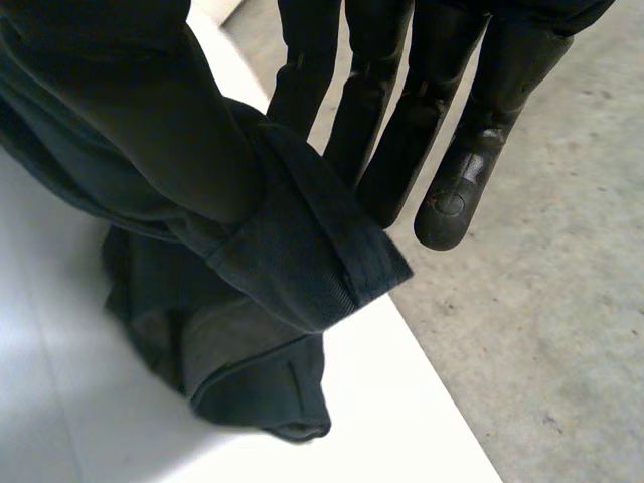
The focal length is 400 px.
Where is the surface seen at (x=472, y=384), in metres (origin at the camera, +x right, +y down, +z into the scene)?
(0.238, 0.227, 0.609)

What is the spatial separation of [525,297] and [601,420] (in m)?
0.18

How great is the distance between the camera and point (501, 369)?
59.1 cm

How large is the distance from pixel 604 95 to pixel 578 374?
393mm

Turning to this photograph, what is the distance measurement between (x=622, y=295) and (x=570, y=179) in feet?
0.56

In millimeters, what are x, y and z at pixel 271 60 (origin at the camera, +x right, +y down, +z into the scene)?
(-101, -378, 842)

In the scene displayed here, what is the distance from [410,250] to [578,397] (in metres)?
0.31

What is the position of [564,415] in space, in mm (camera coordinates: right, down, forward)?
(344, 248, 549)

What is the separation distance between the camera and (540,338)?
1.865ft

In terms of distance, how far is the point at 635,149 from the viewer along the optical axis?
53.0 centimetres

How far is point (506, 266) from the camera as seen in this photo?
1.957 ft

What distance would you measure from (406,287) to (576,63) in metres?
0.42

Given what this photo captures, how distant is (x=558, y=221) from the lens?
0.57m

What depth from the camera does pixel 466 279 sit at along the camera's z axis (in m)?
0.62

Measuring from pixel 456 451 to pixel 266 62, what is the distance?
795mm

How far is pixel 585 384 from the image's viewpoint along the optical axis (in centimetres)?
54.0

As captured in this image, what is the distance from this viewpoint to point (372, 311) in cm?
59.0

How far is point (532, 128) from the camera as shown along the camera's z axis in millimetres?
592
